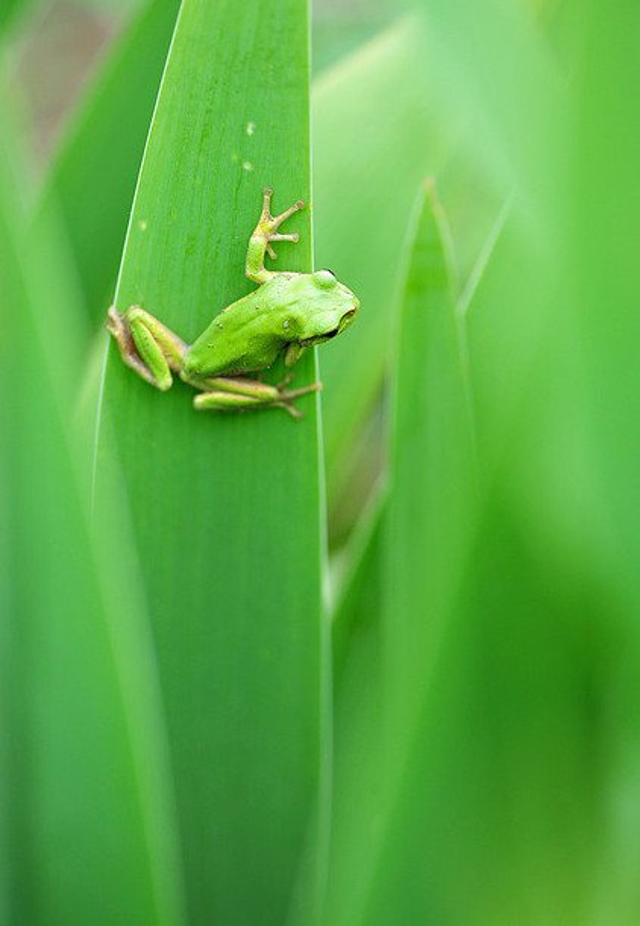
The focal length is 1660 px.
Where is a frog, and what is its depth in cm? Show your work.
Location: (243, 332)
Edge pixels: (143, 378), (340, 284)
Span in pixels = sqrt((340 - 143)^2 + (378 - 284)^2) = 218 px
True span: about 3.8 cm
Depth = focal length * true span / span in pixels = 1660 * 3.8 / 218 = 28.9 cm
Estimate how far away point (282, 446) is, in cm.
26.5
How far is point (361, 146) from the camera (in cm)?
31.6
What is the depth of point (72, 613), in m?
0.22
